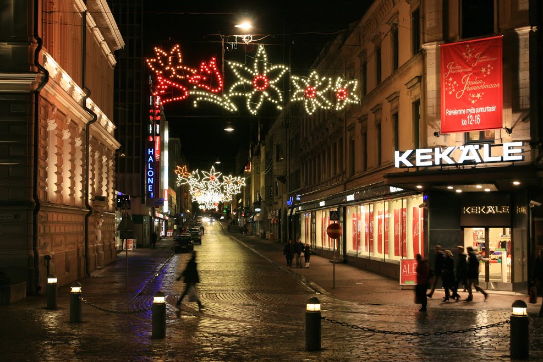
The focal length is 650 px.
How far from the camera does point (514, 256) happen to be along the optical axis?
20.6m

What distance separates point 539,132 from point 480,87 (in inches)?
90.3

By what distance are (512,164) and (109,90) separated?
77.2ft

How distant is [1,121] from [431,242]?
14.5m

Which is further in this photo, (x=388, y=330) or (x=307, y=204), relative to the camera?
(x=307, y=204)

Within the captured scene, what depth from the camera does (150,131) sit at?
54614mm

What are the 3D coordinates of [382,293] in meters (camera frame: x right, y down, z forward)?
(3.57, 3.61, 20.95)

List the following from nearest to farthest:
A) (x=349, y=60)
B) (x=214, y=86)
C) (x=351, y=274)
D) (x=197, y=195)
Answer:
(x=214, y=86)
(x=351, y=274)
(x=349, y=60)
(x=197, y=195)

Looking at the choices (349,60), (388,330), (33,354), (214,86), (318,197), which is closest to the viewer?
(33,354)

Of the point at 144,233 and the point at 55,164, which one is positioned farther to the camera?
the point at 144,233

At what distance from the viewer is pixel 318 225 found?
44.7 meters

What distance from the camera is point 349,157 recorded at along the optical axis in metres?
34.4

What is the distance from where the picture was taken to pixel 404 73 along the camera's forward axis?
25139 mm

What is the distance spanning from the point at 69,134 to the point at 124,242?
2342 centimetres

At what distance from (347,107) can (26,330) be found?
2414 cm

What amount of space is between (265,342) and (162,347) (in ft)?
6.35

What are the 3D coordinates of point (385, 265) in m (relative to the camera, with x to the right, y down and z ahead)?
(4.84, 3.59, 27.59)

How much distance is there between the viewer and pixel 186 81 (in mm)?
20138

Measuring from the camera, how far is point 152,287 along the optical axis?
2350cm

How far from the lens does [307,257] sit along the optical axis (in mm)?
32017

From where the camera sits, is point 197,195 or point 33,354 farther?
point 197,195

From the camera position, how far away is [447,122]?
2130 centimetres

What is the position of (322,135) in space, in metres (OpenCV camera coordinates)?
(3.29, -2.95, 42.51)
